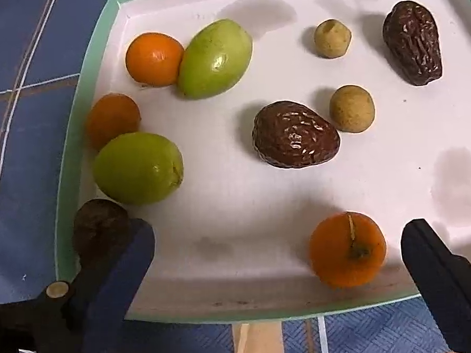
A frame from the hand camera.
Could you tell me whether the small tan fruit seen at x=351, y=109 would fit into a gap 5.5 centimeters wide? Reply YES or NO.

YES

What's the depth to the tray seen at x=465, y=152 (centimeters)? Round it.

approx. 17 centimeters

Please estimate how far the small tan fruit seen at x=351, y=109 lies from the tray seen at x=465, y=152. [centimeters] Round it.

approx. 8 centimeters

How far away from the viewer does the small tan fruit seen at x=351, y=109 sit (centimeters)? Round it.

approx. 17 centimeters

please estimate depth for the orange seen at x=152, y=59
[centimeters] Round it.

approx. 18 centimeters

